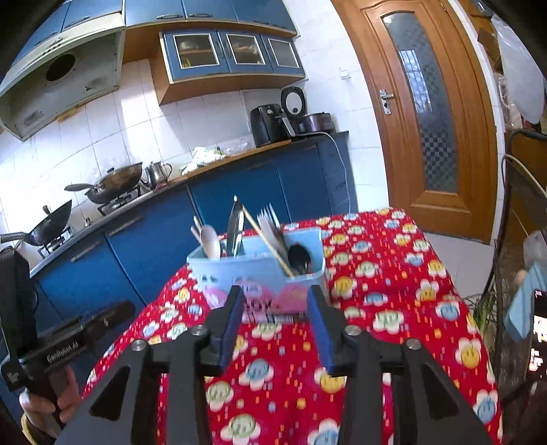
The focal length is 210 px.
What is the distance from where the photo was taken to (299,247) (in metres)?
0.288

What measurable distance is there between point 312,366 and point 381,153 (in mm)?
1505

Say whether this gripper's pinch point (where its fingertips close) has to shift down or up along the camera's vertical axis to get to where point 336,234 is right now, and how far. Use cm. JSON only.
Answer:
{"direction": "up", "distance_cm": 4.4}

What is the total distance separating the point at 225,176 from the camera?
863 mm

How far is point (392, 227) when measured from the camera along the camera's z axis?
410mm

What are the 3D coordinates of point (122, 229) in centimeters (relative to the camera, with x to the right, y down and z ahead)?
(-55.1, -3.1, 62.0)

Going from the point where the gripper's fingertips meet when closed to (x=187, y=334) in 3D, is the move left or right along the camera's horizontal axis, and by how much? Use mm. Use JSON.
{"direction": "left", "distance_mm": 36}

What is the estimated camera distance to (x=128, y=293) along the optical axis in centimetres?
65.6

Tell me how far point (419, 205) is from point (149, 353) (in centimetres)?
159.8

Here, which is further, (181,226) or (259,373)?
(181,226)

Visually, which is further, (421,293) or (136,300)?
(136,300)

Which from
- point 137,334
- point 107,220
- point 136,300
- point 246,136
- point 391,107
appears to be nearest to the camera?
point 137,334

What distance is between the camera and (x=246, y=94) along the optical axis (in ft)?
4.415

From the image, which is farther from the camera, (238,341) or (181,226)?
(181,226)

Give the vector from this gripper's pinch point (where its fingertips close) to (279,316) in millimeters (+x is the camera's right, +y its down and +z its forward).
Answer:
(6, 72, 146)

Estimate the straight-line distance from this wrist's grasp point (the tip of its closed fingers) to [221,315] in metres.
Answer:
0.046

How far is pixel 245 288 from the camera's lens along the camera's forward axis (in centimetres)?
26.7

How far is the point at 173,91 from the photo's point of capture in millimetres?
869

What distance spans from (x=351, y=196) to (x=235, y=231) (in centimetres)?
147.1

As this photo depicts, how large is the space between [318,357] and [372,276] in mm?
157

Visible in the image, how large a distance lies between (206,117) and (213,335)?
1.488 metres

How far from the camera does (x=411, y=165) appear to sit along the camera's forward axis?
1.140m

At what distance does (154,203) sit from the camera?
0.687m

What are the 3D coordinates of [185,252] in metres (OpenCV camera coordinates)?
(-0.363, 0.058, 0.805)

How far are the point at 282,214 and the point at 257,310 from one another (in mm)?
875

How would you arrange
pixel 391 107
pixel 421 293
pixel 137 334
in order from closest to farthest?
pixel 421 293 < pixel 137 334 < pixel 391 107

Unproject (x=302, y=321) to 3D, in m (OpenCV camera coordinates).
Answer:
(0.038, 0.115, 0.270)
